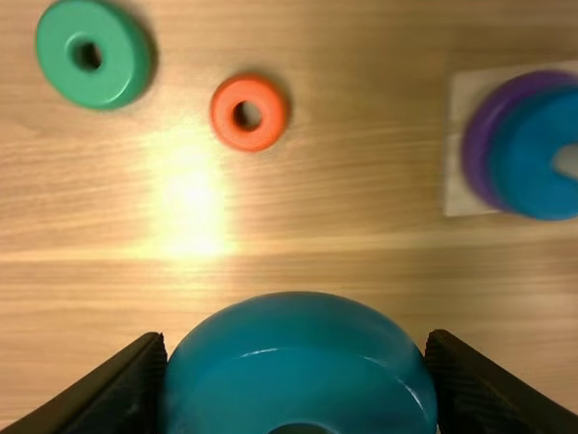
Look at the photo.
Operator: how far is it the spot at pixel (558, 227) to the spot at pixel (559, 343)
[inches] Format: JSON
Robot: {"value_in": 4}
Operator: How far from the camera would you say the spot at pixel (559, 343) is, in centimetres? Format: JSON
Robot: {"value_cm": 30}
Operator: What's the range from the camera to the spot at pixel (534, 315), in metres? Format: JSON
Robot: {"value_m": 0.29}
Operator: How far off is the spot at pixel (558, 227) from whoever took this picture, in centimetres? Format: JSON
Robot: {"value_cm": 26}
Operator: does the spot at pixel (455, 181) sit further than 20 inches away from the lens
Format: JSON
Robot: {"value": false}
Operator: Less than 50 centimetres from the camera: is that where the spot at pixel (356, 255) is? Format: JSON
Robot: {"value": true}
